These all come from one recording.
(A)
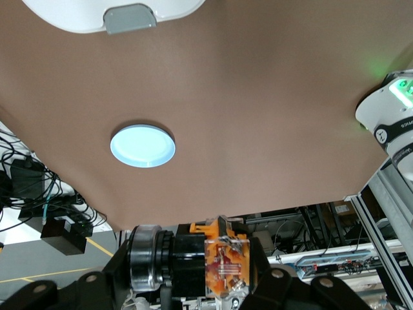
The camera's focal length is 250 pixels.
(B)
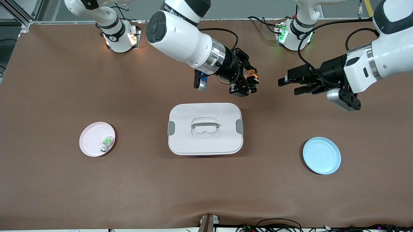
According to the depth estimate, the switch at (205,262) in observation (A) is 13 centimeters from the camera.
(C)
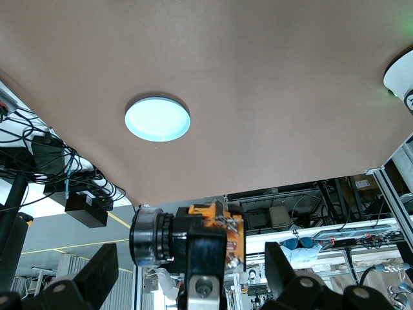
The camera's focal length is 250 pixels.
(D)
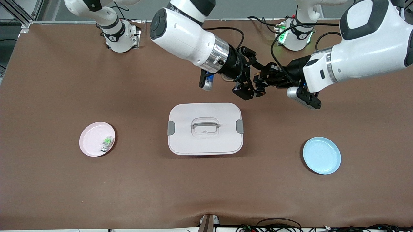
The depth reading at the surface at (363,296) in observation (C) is 9 centimeters.
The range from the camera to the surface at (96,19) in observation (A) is 32 centimeters.
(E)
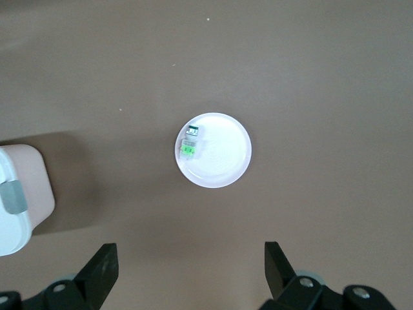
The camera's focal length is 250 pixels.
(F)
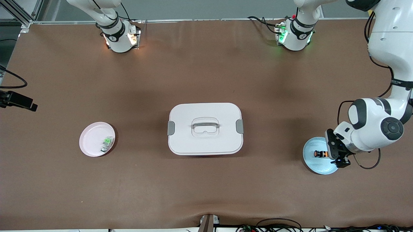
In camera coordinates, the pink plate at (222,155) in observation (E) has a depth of 62 centimeters.
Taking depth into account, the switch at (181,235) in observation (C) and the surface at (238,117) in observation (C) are 52 centimeters apart.
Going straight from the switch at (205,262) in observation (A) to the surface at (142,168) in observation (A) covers 75 centimeters.
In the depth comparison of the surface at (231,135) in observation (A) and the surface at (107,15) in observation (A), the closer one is the surface at (107,15) in observation (A).
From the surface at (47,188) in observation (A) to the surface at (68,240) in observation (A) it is 29 centimeters.
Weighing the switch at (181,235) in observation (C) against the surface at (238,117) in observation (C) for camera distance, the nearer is the switch at (181,235) in observation (C).
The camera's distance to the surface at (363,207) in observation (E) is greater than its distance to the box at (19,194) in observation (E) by 16 centimeters.
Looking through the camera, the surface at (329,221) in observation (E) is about 66 centimeters away.
